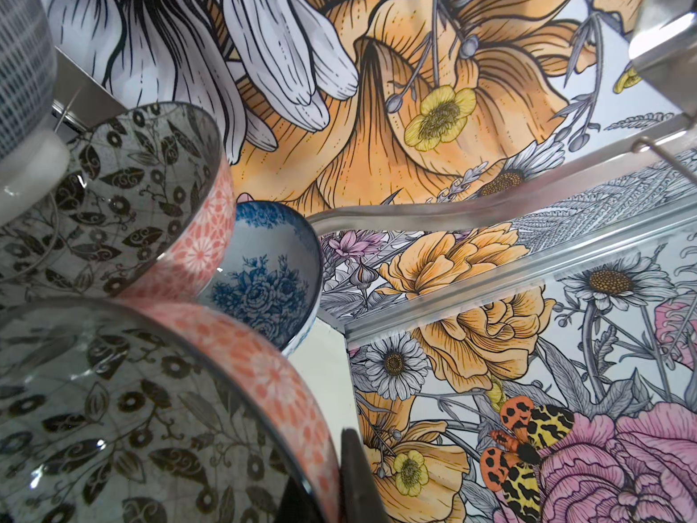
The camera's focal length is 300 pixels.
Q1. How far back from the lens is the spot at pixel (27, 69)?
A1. about 0.081 m

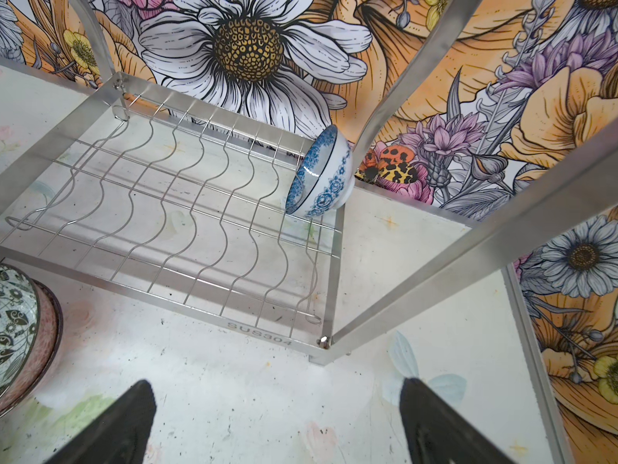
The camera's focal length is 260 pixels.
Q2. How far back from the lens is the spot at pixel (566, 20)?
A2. about 0.333 m

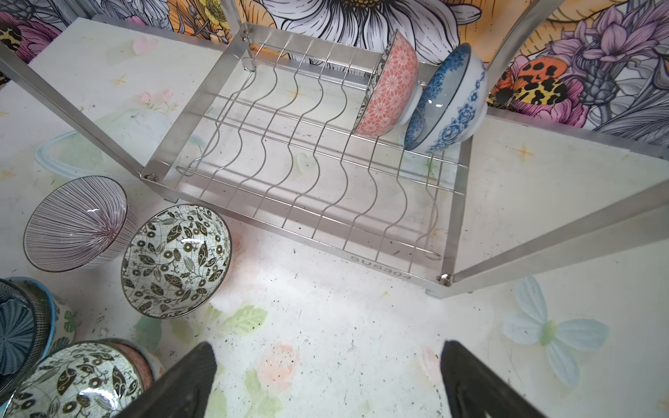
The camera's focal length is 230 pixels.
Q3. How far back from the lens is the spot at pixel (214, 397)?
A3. about 0.256 m

